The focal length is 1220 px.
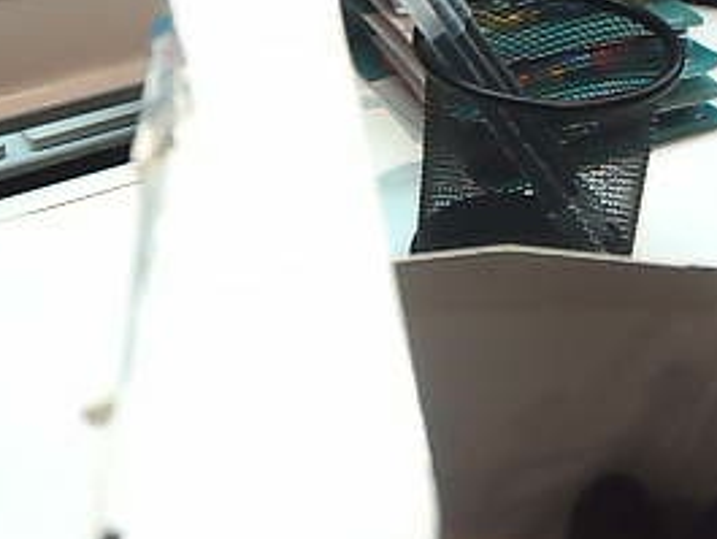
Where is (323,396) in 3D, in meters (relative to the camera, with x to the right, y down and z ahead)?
(-0.002, 0.009, 0.085)

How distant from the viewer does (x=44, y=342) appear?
0.446 meters

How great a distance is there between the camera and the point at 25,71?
58.3 cm

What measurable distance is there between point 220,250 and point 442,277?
0.347 ft

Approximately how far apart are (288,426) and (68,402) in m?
0.355

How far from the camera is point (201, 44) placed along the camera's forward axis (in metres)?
0.114

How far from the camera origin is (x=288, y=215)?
0.323 ft

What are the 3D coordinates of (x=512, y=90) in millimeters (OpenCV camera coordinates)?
(54, -63, 433)

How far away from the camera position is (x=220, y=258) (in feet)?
0.305

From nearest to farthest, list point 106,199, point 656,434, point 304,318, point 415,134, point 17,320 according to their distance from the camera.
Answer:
point 304,318 < point 656,434 < point 17,320 < point 106,199 < point 415,134

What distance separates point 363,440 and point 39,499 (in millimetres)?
329

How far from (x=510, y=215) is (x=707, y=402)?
0.816 ft

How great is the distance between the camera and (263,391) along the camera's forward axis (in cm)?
8.4

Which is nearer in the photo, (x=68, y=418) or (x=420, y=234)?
(x=68, y=418)

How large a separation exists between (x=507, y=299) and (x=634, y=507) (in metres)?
0.047

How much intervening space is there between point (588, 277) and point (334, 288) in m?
0.111

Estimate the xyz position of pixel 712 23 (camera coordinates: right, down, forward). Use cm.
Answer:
(18.3, -12.8, 64.7)

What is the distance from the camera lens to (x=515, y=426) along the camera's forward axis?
21.2 centimetres

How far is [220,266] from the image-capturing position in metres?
0.093

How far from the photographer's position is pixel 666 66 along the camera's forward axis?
430 mm

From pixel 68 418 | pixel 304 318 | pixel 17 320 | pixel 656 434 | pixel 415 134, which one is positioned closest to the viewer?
pixel 304 318

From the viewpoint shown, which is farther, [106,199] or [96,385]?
[106,199]
